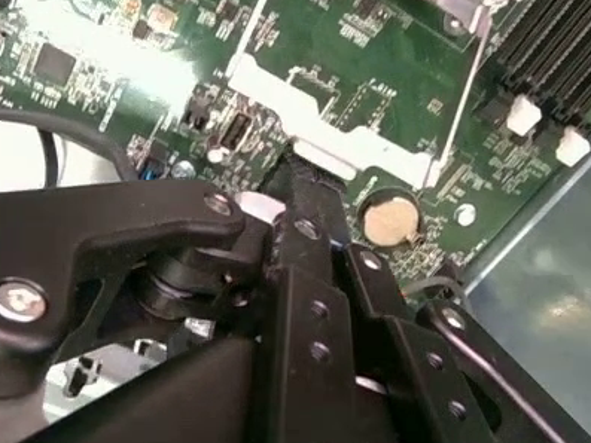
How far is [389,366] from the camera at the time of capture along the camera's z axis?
9.6cm

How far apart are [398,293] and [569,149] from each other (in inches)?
3.77

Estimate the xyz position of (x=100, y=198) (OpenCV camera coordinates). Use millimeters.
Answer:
(-32, -4, 96)

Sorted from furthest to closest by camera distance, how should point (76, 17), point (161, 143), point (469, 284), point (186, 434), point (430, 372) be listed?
point (469, 284)
point (161, 143)
point (76, 17)
point (430, 372)
point (186, 434)

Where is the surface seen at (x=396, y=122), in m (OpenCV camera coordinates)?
(0.033, -0.032, 0.196)

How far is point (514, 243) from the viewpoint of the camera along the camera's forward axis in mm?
215

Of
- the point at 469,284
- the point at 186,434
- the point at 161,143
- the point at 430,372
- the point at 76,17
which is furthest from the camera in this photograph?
the point at 469,284

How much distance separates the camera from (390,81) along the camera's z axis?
0.189 meters

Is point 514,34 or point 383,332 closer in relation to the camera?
point 383,332

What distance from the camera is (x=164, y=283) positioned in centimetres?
11.3

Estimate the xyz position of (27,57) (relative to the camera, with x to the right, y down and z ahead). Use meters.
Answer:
(-0.083, -0.051, 0.178)

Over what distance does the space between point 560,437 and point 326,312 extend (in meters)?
0.044

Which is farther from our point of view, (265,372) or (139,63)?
(139,63)

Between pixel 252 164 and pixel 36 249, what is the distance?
12.9 cm

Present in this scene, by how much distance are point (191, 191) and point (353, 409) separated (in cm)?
5.8

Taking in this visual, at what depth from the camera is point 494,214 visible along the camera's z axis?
217 mm

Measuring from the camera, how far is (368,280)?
0.122 metres

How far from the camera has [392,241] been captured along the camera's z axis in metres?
0.214

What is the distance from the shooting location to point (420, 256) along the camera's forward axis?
8.84 inches

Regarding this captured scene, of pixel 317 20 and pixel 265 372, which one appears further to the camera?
pixel 317 20

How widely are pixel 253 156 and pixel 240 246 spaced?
0.275 ft

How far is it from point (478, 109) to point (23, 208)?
0.151 meters

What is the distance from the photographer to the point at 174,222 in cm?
10.2
